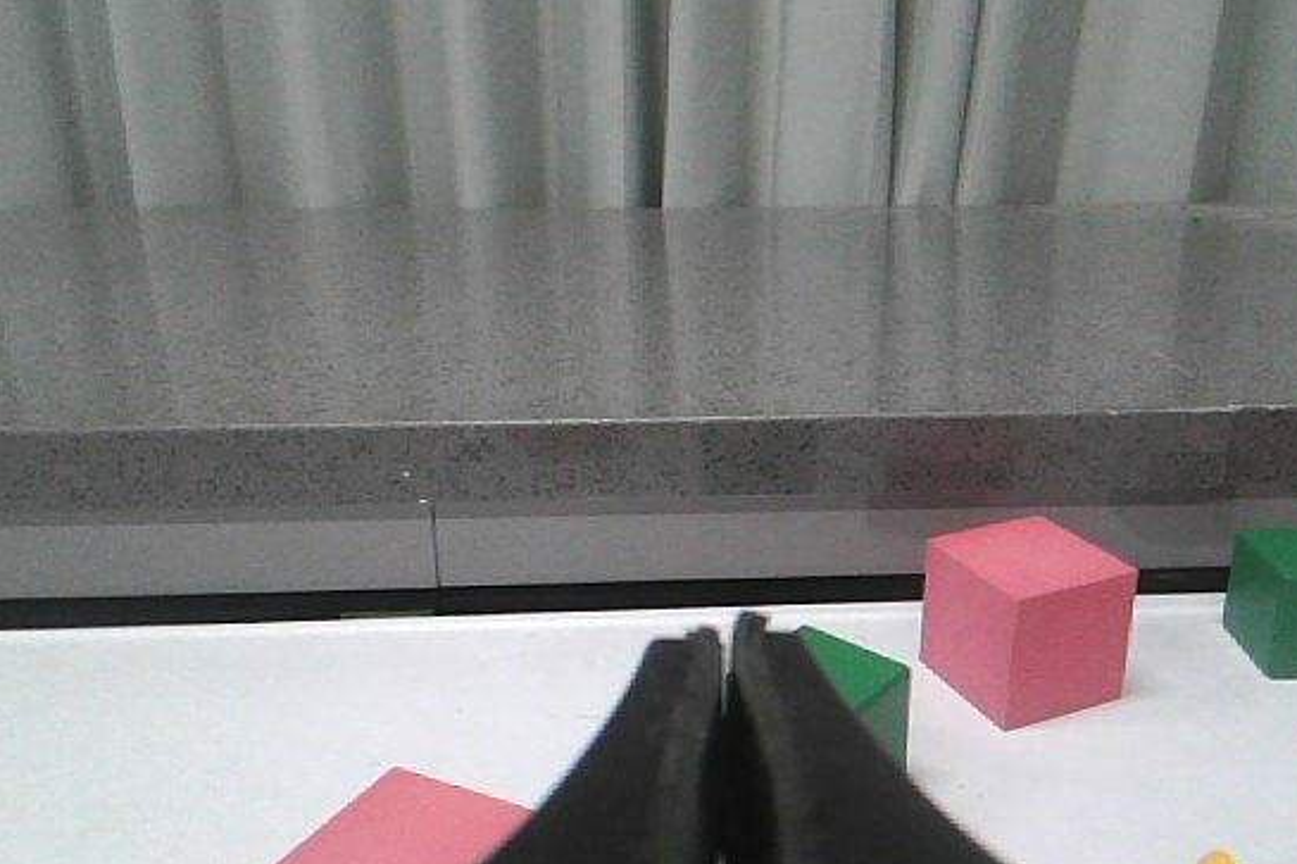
Would a ruler show the pink cube at (1031,605) as wider than 20 cm?

No

